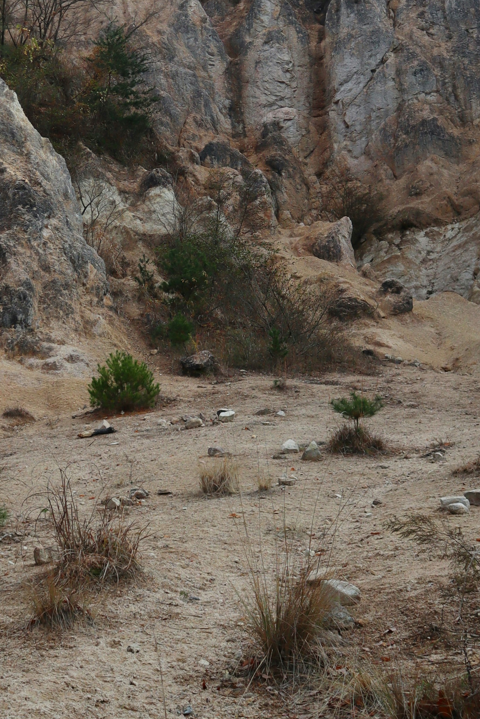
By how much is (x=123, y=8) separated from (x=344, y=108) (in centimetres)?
762

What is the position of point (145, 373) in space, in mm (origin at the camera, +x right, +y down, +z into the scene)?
(-1304, 146, 11634)

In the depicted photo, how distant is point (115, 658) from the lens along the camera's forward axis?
374cm

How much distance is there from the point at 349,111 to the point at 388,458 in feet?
64.9

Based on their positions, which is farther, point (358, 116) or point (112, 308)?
point (358, 116)

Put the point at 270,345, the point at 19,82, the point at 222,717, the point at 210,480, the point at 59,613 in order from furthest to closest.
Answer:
the point at 19,82 > the point at 270,345 > the point at 210,480 > the point at 59,613 > the point at 222,717

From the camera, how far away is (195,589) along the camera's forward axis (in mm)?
4645

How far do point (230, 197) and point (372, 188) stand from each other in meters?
4.95

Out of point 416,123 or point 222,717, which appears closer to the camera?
point 222,717

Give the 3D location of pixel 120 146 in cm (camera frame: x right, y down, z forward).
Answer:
(-305, -552, 2095)

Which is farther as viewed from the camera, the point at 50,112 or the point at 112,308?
the point at 50,112

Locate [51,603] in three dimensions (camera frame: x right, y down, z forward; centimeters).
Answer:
(-89, 111, 406)

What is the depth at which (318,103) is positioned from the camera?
2656 cm

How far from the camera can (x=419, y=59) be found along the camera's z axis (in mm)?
25342

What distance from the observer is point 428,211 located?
2287cm

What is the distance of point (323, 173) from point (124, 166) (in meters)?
7.12

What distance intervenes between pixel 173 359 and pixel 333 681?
40.3 ft

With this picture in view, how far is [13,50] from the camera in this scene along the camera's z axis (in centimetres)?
1983

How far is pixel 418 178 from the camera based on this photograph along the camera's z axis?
23786mm

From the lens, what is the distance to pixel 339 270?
2053cm

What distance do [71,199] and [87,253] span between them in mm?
1448

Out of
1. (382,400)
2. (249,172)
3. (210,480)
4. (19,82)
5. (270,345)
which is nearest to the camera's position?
(210,480)

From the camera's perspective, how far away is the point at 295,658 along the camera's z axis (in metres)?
3.51
